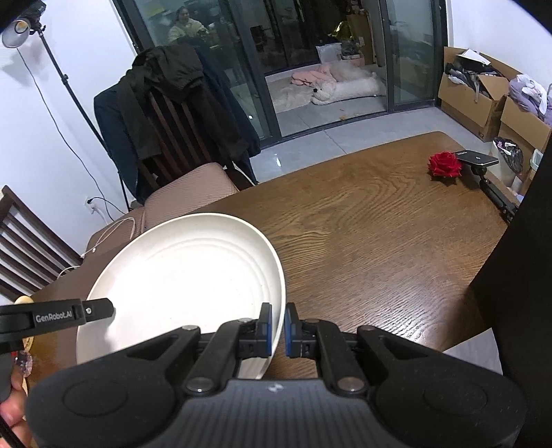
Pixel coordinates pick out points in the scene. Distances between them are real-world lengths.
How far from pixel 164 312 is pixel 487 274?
12.05 inches

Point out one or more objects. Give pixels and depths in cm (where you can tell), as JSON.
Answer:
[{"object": "red rose", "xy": [444, 165], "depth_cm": 31.3}, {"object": "dark block", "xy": [517, 275]}, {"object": "small tripod", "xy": [477, 159], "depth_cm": 29.0}]

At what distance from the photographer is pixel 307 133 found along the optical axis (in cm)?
180.5

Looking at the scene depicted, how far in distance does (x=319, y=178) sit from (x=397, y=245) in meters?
0.169

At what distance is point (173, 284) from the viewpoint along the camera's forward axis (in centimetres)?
19.5

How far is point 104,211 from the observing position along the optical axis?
1300mm

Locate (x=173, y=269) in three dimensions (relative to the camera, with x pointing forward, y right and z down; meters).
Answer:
(0.201, -0.087, 0.018)

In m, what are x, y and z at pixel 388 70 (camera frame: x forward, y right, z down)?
(1.510, 0.872, -1.396)

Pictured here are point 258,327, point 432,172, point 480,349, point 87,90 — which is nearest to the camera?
point 258,327

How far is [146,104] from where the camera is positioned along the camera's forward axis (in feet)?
2.420

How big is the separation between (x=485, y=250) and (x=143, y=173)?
3.548ft

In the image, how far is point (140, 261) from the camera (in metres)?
0.207

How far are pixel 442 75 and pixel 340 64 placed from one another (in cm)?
128.1

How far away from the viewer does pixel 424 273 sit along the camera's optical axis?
261 mm

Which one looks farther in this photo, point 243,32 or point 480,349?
point 243,32

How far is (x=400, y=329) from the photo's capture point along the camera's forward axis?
0.770 ft

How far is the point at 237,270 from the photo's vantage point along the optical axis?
0.185m

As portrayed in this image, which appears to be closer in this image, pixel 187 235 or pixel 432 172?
pixel 187 235
